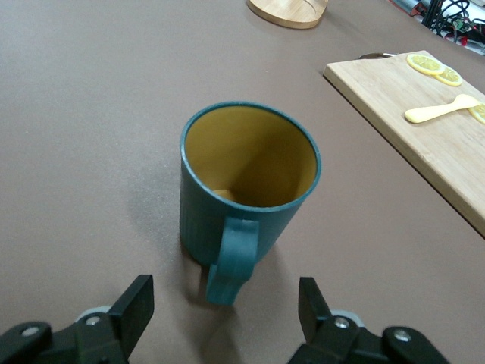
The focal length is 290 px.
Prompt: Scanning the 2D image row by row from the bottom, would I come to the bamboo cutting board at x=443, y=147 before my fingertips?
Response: No.

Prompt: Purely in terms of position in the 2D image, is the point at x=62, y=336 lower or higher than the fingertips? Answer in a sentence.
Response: In the 2D image, the point at x=62, y=336 appears lower than the fingertips.

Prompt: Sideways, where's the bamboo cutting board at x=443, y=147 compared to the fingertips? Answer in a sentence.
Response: Lining my fingers up with the bamboo cutting board at x=443, y=147 takes a sideways move of 9.8 in right.

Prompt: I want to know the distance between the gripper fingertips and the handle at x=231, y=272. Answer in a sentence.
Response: From the fingertips, the distance to the handle at x=231, y=272 comes to 1.2 in.

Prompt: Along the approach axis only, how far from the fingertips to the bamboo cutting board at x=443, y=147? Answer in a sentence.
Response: Moving straight along its axis, the tool tip reaches the level of the bamboo cutting board at x=443, y=147 after 7.6 in.

